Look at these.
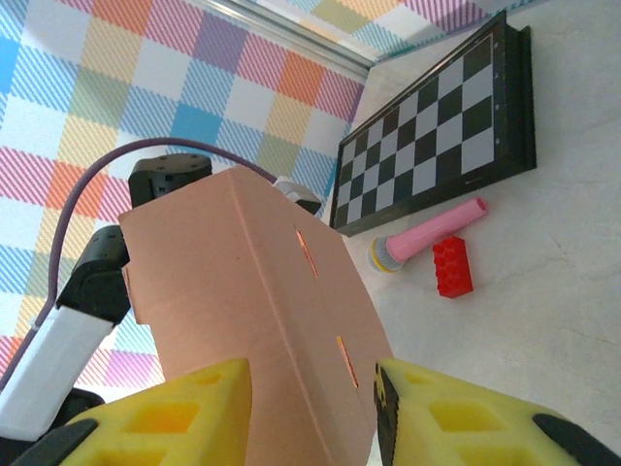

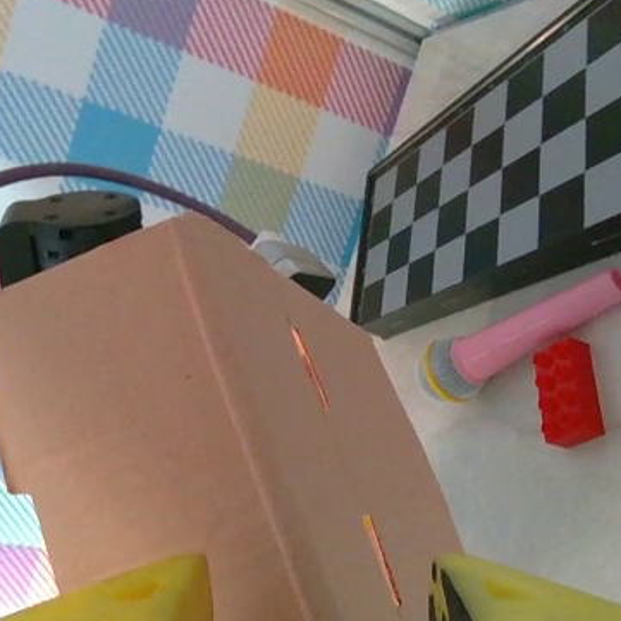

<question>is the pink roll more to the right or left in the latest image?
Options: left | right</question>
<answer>right</answer>
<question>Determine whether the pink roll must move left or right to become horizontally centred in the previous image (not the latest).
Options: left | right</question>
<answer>left</answer>
